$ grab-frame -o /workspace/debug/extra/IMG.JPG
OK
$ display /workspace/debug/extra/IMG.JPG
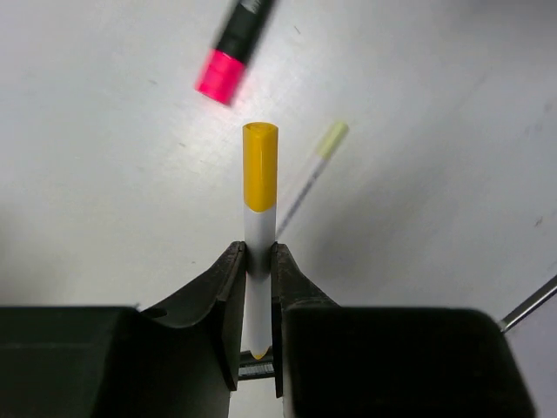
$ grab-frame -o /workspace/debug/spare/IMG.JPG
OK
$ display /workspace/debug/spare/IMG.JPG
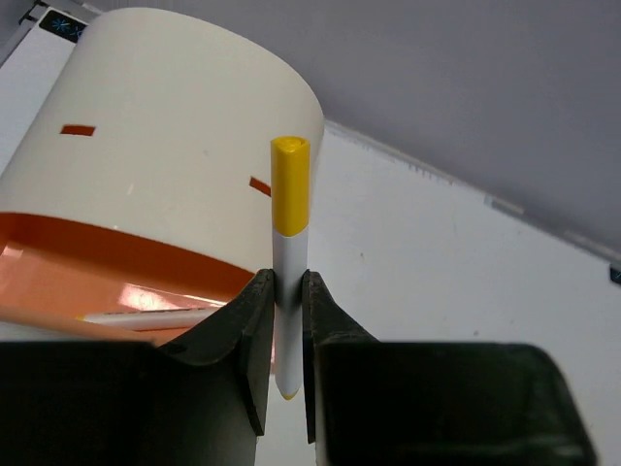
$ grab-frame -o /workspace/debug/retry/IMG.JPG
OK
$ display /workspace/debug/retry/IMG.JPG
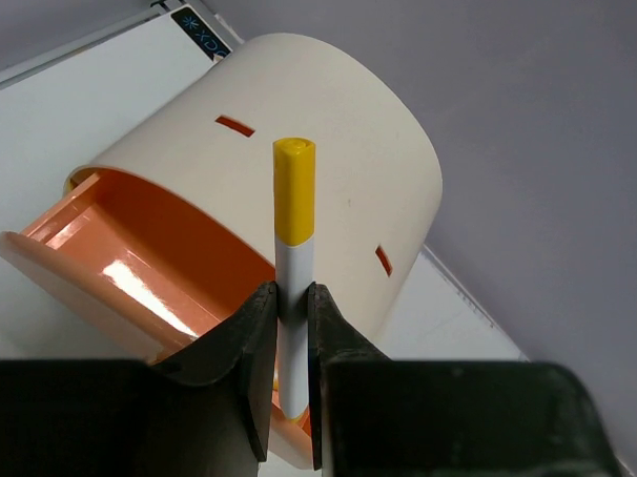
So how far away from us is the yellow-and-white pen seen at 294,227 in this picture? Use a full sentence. The depth of the yellow-and-white pen seen at 294,227 is 12.1 cm.
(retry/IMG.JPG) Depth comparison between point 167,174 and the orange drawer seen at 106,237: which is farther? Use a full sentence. Given point 167,174 and the orange drawer seen at 106,237, the farther one from the lens is the orange drawer seen at 106,237.
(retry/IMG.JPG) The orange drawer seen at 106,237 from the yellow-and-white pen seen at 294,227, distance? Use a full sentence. The actual distance between the orange drawer seen at 106,237 and the yellow-and-white pen seen at 294,227 is close to 16.1 cm.
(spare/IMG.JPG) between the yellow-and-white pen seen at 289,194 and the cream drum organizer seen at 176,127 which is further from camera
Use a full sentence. As for the yellow-and-white pen seen at 289,194 and the cream drum organizer seen at 176,127, the farther away is the cream drum organizer.
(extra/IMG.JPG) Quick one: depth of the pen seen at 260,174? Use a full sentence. The distance between the lens and the pen seen at 260,174 is 11.6 cm.
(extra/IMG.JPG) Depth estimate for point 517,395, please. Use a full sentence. From where the picture was taken, point 517,395 is about 2.9 cm away.
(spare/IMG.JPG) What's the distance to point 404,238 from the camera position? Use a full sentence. Relative to the camera, point 404,238 sits at a depth of 56.5 cm.
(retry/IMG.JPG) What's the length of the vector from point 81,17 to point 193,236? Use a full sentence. A straight line from point 81,17 to point 193,236 would be 39.7 cm long.
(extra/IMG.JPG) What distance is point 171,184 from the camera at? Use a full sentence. The camera sees point 171,184 at a depth of 28.3 cm.
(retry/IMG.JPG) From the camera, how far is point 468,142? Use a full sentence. The depth of point 468,142 is 49.7 cm.
